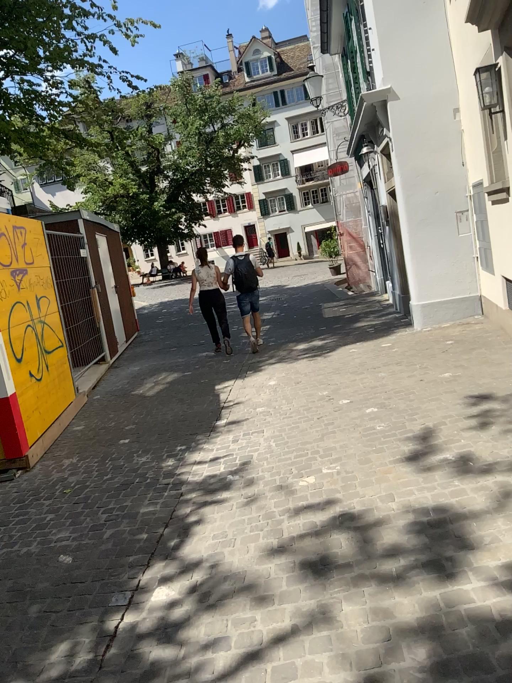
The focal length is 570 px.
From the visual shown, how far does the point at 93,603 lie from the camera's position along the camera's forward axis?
103 inches

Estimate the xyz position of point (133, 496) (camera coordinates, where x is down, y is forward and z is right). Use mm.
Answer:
(1030, 3748, -813)

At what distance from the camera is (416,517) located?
2.67m

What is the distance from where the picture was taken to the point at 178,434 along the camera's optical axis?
4.91 metres

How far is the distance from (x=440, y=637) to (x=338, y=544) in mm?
762

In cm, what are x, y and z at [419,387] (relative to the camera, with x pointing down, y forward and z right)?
(38, 461, 131)

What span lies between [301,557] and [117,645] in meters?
0.85

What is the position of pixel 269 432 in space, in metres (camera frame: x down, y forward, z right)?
(0.73, 4.50, 0.10)

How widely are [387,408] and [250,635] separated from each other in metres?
2.45

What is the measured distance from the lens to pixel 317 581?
2.38 meters

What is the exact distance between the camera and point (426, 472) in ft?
10.2

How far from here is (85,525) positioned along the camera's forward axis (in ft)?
11.2

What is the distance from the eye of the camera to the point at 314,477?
11.3ft

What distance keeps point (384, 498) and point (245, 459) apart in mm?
1340

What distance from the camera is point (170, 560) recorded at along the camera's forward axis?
9.37ft

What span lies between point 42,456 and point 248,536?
2633 mm

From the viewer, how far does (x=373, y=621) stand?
2059mm
